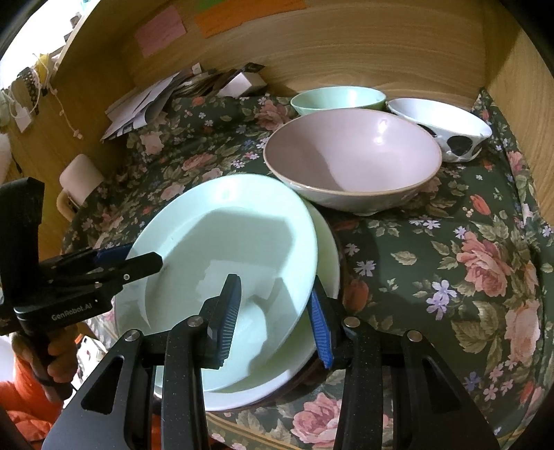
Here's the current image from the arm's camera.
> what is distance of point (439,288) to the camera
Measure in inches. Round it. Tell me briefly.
The camera sees point (439,288) at a depth of 4 in.
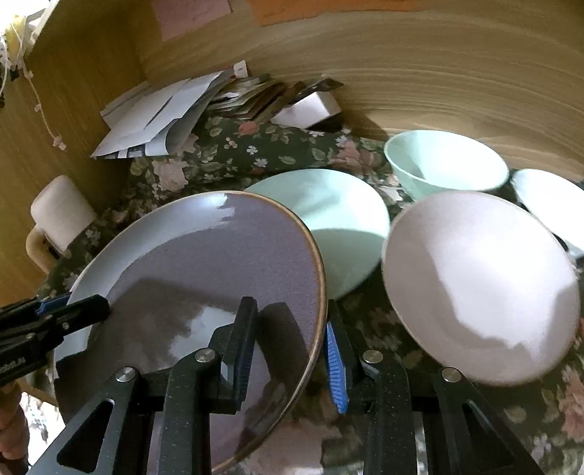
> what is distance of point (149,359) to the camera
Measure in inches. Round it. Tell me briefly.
The camera sees point (149,359) at a depth of 5 in.
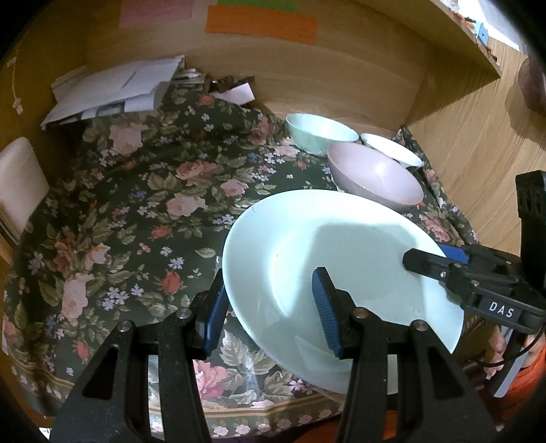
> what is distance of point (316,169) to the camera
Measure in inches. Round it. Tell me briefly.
The camera sees point (316,169) at a depth of 13 in.
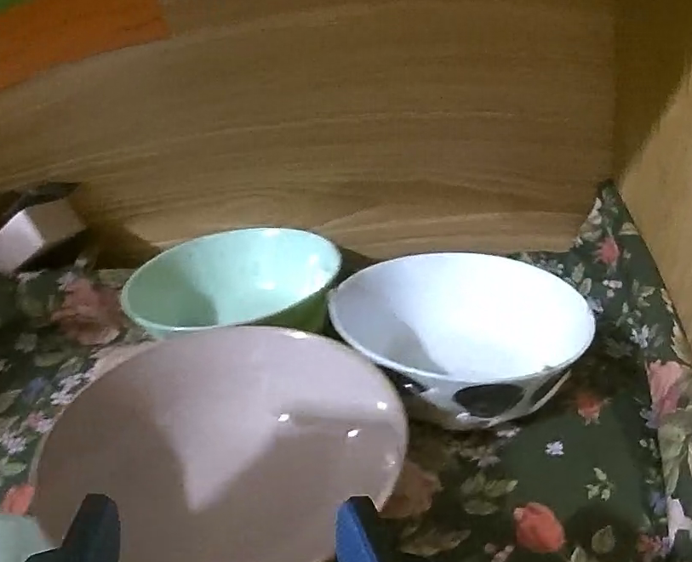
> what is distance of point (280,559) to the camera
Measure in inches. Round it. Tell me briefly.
The camera sees point (280,559) at a depth of 8 in.
